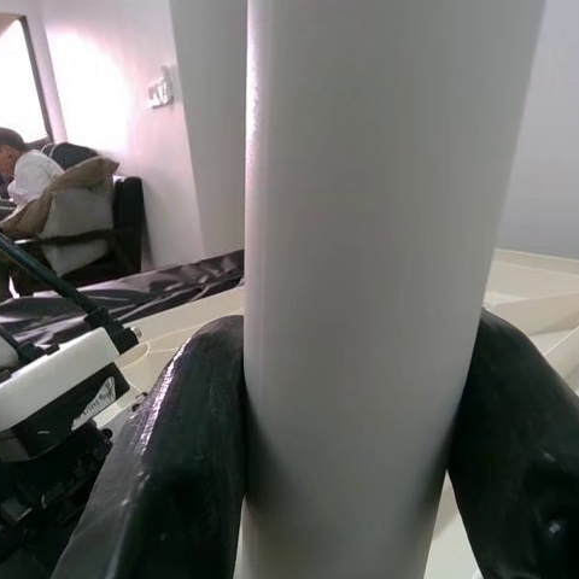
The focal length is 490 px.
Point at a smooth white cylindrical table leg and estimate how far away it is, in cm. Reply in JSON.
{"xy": [385, 103], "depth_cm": 5.5}
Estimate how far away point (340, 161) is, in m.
0.057
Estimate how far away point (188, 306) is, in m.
0.430
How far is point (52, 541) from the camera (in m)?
0.184
